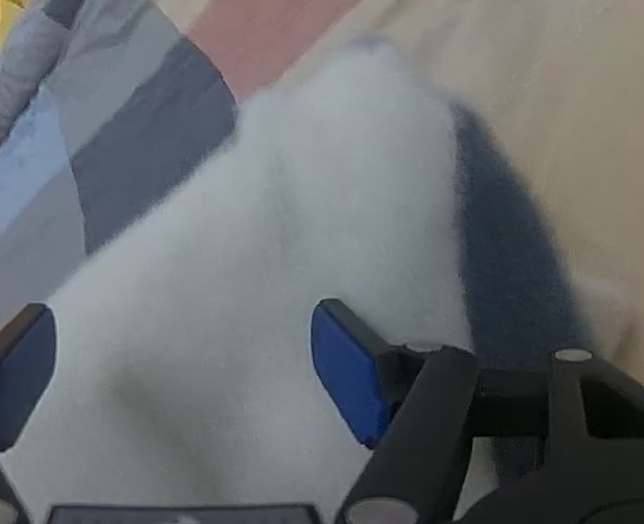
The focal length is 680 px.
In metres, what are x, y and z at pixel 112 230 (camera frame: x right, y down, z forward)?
(-0.159, -0.023, 0.505)

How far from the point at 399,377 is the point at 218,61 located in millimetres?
474

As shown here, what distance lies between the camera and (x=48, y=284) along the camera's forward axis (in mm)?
529

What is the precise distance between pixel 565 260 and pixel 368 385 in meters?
0.176

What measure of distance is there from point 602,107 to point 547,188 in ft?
0.149

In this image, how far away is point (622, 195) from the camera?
256 mm

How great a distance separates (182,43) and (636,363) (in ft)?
1.634

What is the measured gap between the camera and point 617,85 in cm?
28.0

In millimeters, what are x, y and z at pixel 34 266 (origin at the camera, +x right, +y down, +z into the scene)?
(-249, 8, 563)

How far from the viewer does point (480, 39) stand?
34.7 centimetres

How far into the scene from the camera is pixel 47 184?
63.6 centimetres

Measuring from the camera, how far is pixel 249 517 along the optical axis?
0.204ft

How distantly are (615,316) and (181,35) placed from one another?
0.497 meters

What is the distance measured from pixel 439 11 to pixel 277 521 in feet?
1.216

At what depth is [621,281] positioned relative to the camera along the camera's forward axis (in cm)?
24.0

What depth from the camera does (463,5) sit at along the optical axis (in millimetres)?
370

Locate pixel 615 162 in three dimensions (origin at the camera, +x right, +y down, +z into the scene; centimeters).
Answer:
(12.4, -3.6, 26.5)

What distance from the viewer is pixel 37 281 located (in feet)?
1.789
